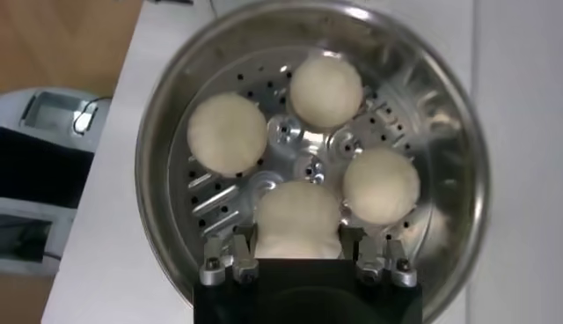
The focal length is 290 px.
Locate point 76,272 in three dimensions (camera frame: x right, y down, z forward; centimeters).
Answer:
(-27.9, 14.6, 38.1)

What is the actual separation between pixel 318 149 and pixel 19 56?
4.880ft

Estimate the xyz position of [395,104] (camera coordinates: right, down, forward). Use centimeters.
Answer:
(11.7, -6.2, 30.4)

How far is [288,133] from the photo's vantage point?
0.988ft

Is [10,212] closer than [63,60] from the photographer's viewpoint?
Yes

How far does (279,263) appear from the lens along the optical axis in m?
0.161

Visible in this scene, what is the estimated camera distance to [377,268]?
0.148 m

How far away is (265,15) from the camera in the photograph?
0.266 meters

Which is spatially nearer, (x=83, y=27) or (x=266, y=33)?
(x=266, y=33)

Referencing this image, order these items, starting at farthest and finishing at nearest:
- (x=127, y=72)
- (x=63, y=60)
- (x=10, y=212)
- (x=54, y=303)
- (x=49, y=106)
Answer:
(x=63, y=60)
(x=49, y=106)
(x=10, y=212)
(x=127, y=72)
(x=54, y=303)

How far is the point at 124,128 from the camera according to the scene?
1.416ft

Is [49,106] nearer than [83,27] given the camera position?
Yes

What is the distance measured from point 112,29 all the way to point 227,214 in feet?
4.374

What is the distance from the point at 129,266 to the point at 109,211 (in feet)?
0.267

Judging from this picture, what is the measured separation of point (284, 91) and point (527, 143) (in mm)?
452

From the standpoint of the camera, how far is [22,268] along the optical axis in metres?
0.817

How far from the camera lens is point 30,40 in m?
1.194

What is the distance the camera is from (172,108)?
0.264 meters

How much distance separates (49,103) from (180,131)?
0.960m

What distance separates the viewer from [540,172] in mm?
486

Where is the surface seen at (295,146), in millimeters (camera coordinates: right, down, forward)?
(11, -17, 302)

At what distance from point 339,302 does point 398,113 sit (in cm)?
23.0

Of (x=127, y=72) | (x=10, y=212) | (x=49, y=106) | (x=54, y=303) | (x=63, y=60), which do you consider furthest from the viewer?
(x=63, y=60)
